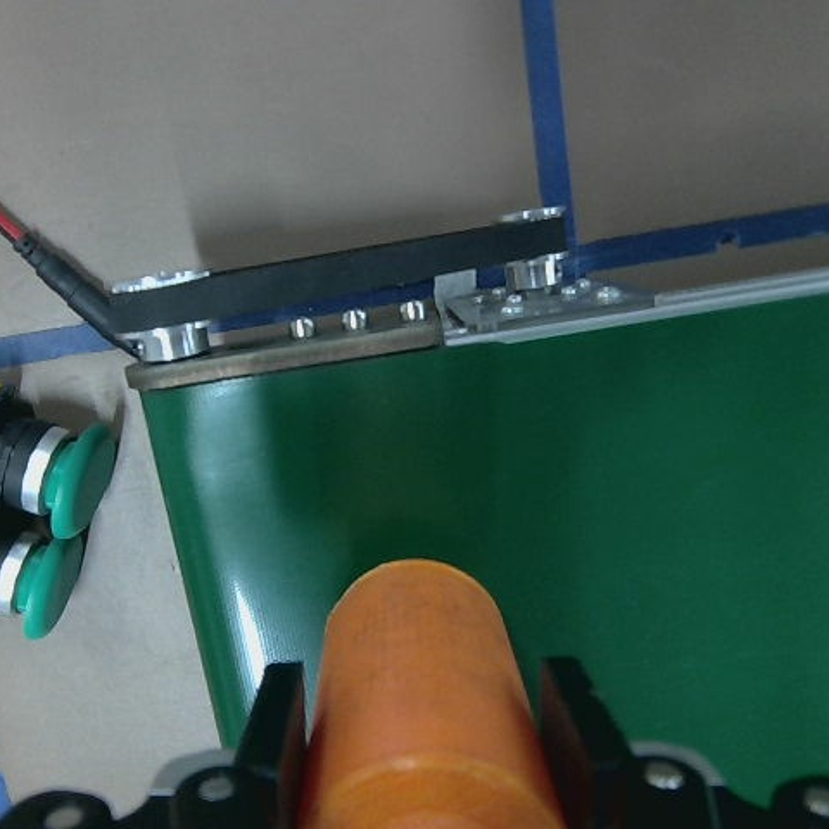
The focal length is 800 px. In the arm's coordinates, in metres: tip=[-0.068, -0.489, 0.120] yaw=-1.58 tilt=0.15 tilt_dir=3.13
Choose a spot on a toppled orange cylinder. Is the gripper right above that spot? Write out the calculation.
Toppled orange cylinder: pixel (425, 741)
Where the gripper would land: (390, 487)
Offset right in the picture ≈ -0.001 m
Offset up in the picture ≈ 0.017 m (measured parallel to the ground, though from here the point appears below the landing spot)
Picture right, in the arm's axes = (cos(yaw), sin(yaw)) = (cos(-1.58), sin(-1.58)) = (-0.009, -1.000)
Picture up, in the arm's axes = (-sin(yaw), cos(yaw)) = (1.000, -0.009)
Move = offset right × picture right + offset up × picture up = -0.001 × (-0.009, -1.000) + 0.017 × (1.000, -0.009) = (0.017, 0.001) m
New position = tip + move = (-0.068, -0.489) + (0.017, 0.001) = (-0.051, -0.488) m
Length of the move = √(0.017² + 0.001²) = 0.017 m
Lined up (within 0.02 m)? 0.017 < 0.02, so yes
